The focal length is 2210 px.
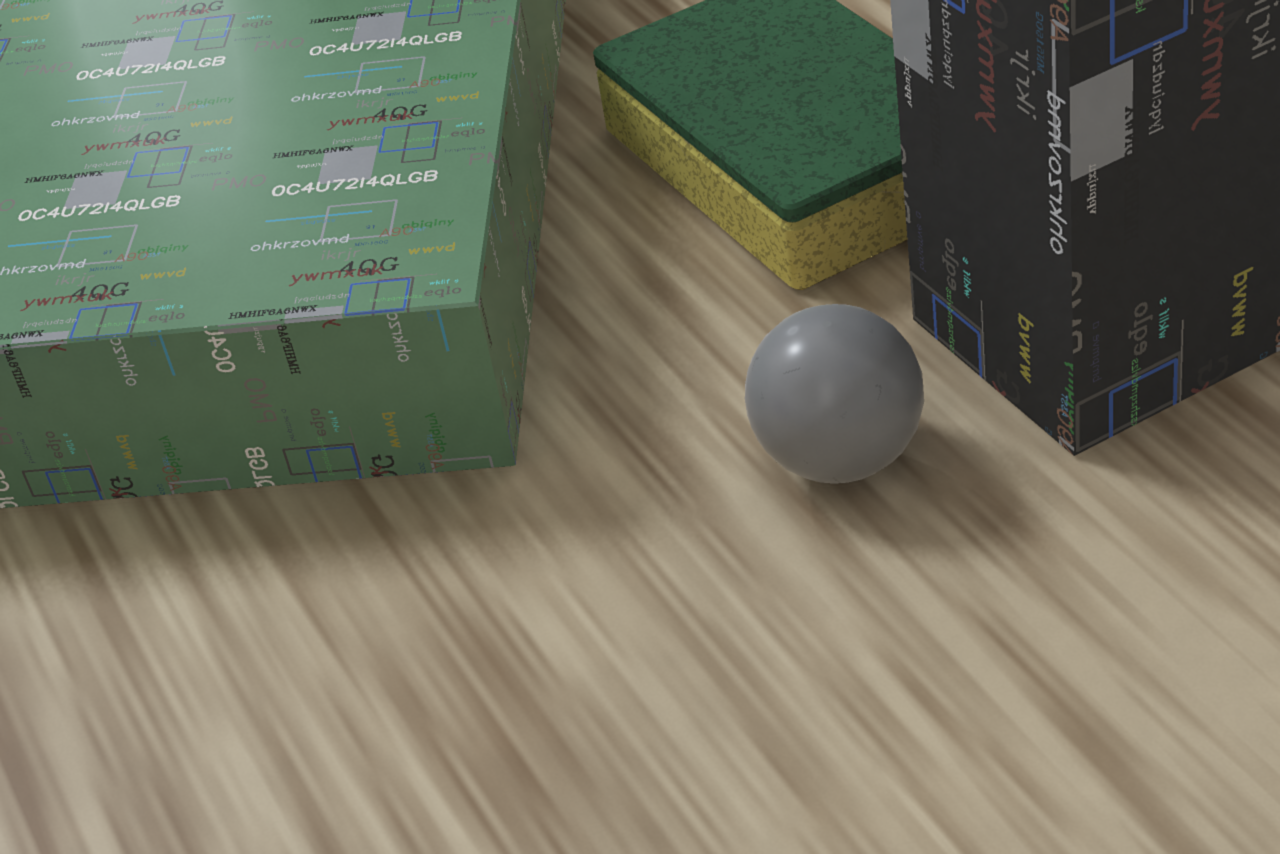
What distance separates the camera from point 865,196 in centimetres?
58.6

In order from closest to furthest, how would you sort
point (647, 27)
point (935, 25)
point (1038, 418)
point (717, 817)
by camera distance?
1. point (717, 817)
2. point (935, 25)
3. point (1038, 418)
4. point (647, 27)

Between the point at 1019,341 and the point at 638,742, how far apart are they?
0.449 feet

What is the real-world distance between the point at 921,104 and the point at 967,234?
0.033 metres

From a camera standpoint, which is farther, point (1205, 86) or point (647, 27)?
point (647, 27)

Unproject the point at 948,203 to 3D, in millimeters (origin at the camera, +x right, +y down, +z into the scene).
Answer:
(75, -54, 533)

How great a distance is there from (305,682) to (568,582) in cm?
6.6

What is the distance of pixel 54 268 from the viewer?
558 millimetres

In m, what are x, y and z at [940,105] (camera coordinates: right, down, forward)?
(0.070, -0.075, 0.516)

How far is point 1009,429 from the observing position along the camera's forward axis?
54.2 cm

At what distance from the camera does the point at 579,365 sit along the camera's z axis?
1.916 ft

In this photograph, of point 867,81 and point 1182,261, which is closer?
point 1182,261

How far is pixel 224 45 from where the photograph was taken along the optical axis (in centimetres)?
63.1

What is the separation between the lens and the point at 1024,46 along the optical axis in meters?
0.472

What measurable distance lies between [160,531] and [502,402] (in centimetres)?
9.4

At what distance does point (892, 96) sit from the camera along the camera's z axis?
60.7cm

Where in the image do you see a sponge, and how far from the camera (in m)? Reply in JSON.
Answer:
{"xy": [768, 126], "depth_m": 0.604}

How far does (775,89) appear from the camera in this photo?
2.027 ft
